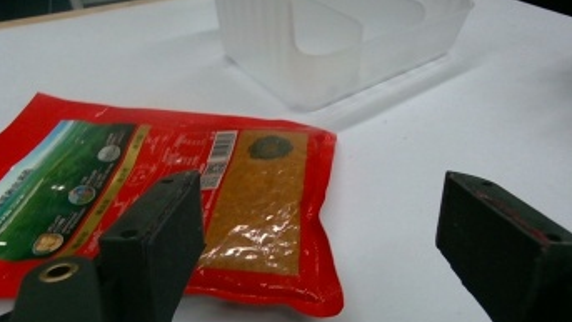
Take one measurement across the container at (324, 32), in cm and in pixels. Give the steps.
True size ≈ 23.0 cm
Edge pixels: (222, 41), (454, 41)
Apparent size = 454 − 222 = 232 px
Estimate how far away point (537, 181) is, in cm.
25.2
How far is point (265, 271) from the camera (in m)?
0.169
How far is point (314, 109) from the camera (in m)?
0.293
